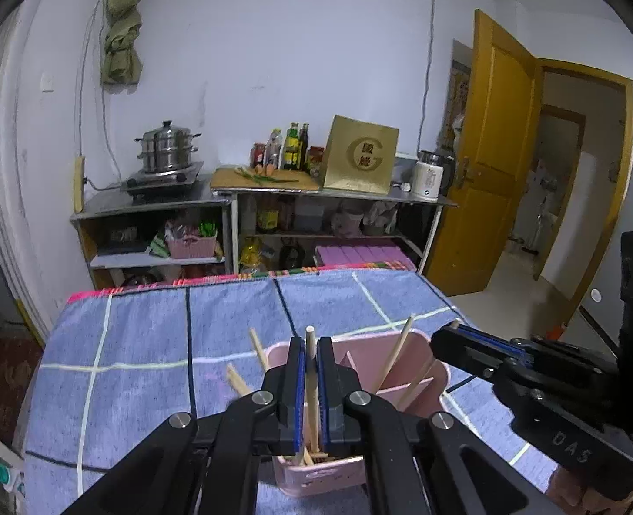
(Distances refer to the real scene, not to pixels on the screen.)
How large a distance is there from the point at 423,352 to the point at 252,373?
0.218 m

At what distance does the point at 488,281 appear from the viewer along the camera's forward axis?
190.5 cm

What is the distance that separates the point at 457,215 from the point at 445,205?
0.224 metres

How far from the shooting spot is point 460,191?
1327 millimetres

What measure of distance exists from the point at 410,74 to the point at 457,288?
4.881 ft

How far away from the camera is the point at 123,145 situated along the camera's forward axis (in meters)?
1.087

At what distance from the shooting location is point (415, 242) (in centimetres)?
153.0

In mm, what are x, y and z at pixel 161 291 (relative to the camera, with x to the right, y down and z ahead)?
(-272, 55, 412)

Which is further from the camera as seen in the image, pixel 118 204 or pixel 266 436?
pixel 118 204

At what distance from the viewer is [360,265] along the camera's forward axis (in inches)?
23.88

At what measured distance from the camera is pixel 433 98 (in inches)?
54.81

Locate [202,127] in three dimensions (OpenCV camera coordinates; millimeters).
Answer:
(-597, -694, 1205)

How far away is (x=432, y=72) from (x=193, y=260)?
175.7 centimetres

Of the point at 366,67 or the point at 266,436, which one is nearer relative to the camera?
the point at 266,436

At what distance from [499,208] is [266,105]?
5.235 feet

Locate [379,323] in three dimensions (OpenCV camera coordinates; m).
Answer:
(0.108, 0.112, 0.440)

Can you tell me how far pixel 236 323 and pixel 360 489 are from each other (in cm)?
29.5

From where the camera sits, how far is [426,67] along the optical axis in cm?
127.3

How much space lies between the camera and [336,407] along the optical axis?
72 mm

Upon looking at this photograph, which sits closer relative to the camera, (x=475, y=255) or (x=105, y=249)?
(x=105, y=249)

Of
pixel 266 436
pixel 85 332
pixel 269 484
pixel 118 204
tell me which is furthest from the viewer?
pixel 118 204

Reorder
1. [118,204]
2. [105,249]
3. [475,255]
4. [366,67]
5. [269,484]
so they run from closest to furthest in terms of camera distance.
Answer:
[269,484]
[118,204]
[105,249]
[366,67]
[475,255]

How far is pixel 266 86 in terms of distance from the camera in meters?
1.190
